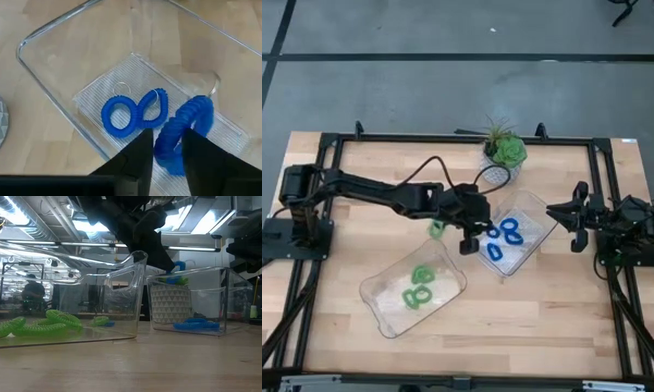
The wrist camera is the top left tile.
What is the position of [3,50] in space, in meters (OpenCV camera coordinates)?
(-0.202, -0.076, 0.336)

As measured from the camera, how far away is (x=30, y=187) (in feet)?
0.122

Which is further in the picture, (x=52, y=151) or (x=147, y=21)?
(x=147, y=21)

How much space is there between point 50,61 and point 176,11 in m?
0.233

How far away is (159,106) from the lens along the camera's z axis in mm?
251

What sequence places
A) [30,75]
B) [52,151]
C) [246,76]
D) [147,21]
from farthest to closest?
[147,21] > [30,75] > [246,76] > [52,151]

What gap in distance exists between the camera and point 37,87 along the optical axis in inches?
11.51

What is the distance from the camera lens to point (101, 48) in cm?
32.2

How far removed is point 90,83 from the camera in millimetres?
288

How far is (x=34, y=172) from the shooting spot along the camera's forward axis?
0.758ft

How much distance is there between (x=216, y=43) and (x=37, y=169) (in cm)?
30.7

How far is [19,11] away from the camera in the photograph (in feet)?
1.264

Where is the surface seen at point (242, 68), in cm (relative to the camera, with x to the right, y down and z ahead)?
(16.6, -4.4, 28.1)

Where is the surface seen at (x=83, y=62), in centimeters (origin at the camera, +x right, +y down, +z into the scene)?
(-7.1, -5.3, 30.9)

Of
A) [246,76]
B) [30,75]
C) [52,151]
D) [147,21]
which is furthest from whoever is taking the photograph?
[147,21]

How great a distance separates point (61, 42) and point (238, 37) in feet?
0.953

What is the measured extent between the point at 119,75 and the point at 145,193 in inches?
9.31

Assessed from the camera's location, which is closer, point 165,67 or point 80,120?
point 80,120

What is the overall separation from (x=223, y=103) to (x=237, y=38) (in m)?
0.132

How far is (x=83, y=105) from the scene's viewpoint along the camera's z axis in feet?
0.886

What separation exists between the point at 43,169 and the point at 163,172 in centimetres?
13.5

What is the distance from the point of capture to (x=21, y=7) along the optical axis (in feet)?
1.280

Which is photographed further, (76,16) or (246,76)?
(76,16)
